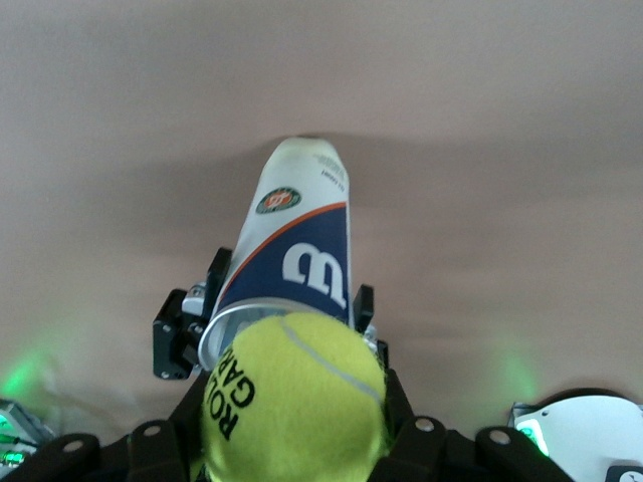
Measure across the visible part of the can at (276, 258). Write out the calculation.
Actual size ≈ 6.2 cm
Opposite edges: (237, 244), (350, 285)
Size in the image = √((350 − 237)² + (285 − 244)²) = 120 px
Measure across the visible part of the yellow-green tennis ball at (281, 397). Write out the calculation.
Actual size ≈ 5.7 cm
Opposite edges: (204, 397), (384, 397)
Size in the image = 384 − 204 = 180 px
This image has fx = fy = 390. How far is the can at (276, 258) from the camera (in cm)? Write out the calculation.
Depth = focal length × actual size ÷ size in the image = 390 × 6.2 ÷ 120 = 20.1 cm
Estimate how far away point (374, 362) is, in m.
0.13
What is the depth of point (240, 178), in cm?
36.9
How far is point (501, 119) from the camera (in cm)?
31.3
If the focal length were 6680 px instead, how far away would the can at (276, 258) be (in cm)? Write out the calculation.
Depth = focal length × actual size ÷ size in the image = 6680 × 6.2 ÷ 120 = 345.1 cm
